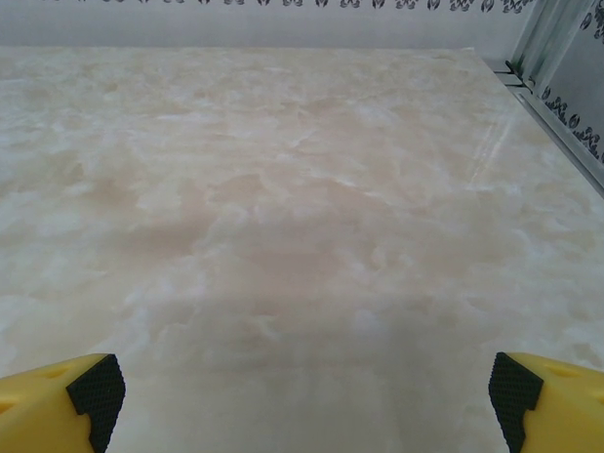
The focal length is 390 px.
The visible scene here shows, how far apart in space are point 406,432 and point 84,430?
0.130 meters

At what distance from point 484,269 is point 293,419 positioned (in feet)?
0.451

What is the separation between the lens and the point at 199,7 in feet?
1.268

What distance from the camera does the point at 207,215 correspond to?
24.1 cm

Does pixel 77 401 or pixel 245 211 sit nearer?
pixel 77 401

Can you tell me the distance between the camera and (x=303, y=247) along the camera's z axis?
0.745 ft

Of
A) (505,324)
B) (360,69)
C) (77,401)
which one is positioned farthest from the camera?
(360,69)

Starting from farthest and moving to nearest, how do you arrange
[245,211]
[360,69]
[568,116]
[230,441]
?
[568,116]
[360,69]
[245,211]
[230,441]

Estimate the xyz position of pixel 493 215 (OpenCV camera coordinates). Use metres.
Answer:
(0.127, -0.007, 0.253)

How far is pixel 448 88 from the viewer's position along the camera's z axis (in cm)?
36.9

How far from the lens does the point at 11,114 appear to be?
0.995 feet

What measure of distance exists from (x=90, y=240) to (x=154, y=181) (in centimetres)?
5.8

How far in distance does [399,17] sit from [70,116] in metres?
0.337

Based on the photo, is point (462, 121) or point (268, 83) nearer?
point (462, 121)

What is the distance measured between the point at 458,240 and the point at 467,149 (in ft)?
0.333

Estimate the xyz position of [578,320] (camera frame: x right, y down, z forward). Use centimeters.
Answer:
(14.8, 5.0, 20.2)

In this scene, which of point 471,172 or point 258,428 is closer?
point 258,428

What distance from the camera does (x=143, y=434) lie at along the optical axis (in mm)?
157

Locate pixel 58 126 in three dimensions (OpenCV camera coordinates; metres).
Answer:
(-0.188, -0.077, 0.296)

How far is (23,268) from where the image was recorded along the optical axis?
0.209 meters

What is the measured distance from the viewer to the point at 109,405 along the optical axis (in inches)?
3.53

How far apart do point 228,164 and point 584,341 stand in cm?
23.8

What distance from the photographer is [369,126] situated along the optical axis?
316 mm
